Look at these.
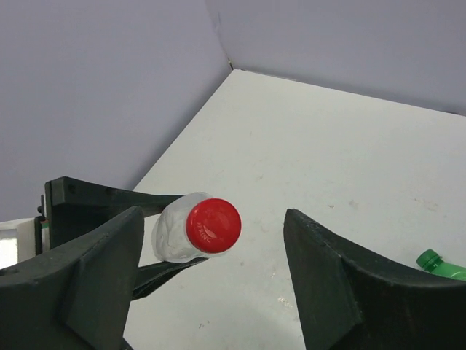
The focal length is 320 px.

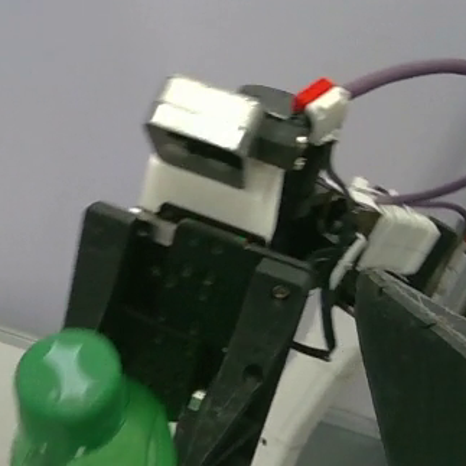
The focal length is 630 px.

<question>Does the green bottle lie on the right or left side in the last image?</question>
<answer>Left.</answer>
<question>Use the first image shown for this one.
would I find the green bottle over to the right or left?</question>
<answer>Right.</answer>
